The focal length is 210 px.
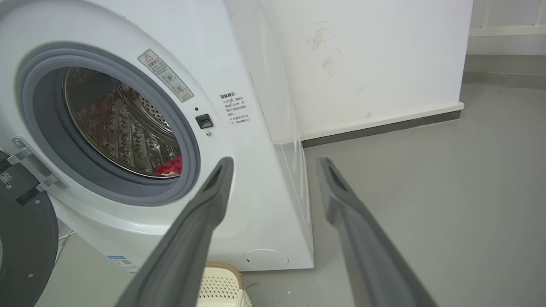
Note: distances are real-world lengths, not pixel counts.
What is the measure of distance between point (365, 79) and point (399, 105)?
0.634 ft

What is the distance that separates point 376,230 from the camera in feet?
0.232

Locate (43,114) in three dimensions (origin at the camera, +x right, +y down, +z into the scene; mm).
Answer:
(-438, -69, 387)

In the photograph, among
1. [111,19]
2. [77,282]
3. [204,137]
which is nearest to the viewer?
[111,19]

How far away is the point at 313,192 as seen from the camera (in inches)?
31.24

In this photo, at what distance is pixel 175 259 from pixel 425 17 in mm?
971

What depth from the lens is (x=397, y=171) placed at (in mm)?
756

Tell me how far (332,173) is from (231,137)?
0.248m

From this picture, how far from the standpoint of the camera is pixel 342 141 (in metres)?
1.005

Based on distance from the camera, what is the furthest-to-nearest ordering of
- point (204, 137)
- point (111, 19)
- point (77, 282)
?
point (77, 282) → point (204, 137) → point (111, 19)

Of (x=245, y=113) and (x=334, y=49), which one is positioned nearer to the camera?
(x=245, y=113)

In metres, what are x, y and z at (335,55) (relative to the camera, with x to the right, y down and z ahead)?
(0.246, -0.364, 0.794)

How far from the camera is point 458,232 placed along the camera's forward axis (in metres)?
0.531

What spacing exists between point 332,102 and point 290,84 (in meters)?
0.195

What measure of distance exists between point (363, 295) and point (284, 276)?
23.46 inches

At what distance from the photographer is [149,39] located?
0.268m

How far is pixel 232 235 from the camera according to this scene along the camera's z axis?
48.2 cm

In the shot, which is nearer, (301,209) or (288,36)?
(301,209)

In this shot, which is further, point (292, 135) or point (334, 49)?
point (334, 49)

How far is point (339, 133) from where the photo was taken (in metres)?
0.986

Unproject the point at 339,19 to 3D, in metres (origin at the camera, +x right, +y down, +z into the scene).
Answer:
(0.238, -0.460, 0.727)

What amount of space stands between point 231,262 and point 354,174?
0.536m

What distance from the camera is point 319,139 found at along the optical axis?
1.020 m
